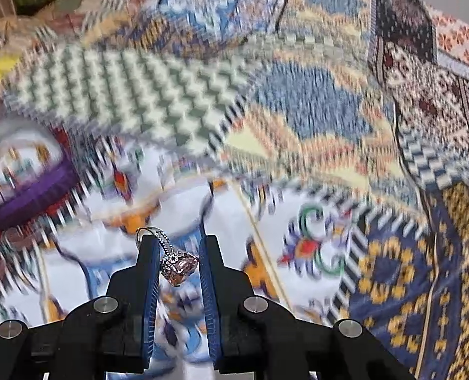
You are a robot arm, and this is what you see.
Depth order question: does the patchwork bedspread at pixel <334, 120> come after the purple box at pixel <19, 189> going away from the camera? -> Yes
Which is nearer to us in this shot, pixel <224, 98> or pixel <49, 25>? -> Looks like pixel <224, 98>.
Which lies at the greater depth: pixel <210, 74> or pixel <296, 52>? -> Pixel <296, 52>, I'd say.
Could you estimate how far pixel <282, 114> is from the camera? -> Around 25.8 cm.
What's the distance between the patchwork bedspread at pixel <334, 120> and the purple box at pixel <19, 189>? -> Best guess: 26.9 cm.
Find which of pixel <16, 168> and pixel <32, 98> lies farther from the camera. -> Pixel <32, 98> is further away.
